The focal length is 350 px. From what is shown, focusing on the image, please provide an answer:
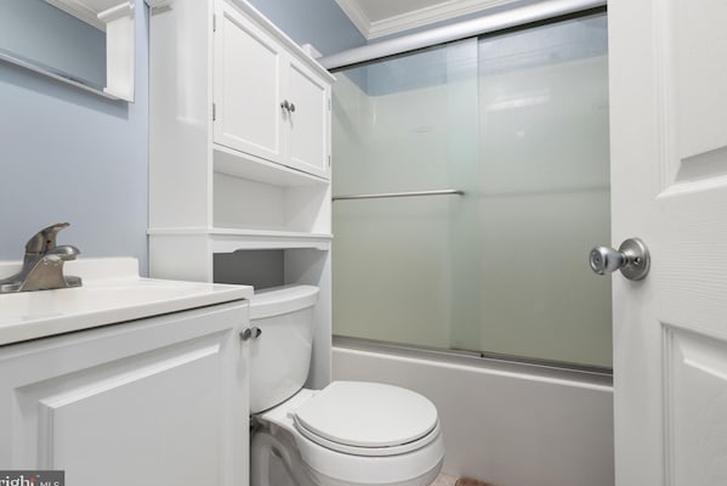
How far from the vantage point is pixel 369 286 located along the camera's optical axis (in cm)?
174

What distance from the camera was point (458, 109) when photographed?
1.55 meters

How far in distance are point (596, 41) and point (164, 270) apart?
1767 millimetres

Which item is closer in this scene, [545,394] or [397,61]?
[545,394]

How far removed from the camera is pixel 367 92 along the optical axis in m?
1.76

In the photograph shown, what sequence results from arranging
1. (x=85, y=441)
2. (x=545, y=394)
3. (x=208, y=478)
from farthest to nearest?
1. (x=545, y=394)
2. (x=208, y=478)
3. (x=85, y=441)

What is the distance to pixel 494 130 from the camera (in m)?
1.49

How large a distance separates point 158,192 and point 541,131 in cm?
144

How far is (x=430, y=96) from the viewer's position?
1.62 m

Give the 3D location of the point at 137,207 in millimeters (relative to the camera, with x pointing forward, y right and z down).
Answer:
(1028, -658, -105)

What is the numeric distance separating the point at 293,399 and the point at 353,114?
1.33 metres

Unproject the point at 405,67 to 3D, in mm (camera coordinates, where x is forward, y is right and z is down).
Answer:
(1652, 203, -838)

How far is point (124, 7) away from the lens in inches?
38.3

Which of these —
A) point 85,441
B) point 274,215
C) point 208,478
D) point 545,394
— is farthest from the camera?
point 274,215

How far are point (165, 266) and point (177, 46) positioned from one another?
63 centimetres

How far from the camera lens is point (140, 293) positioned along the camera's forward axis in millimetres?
843

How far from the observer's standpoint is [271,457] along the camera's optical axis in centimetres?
111

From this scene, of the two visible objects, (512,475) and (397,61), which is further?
(397,61)

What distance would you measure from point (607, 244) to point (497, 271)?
416mm

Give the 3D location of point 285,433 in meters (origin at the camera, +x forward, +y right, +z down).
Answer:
(1.05, -0.23, 0.57)

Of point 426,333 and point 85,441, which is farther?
point 426,333

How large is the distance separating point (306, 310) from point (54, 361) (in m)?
0.77

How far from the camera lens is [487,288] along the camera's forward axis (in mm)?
1502
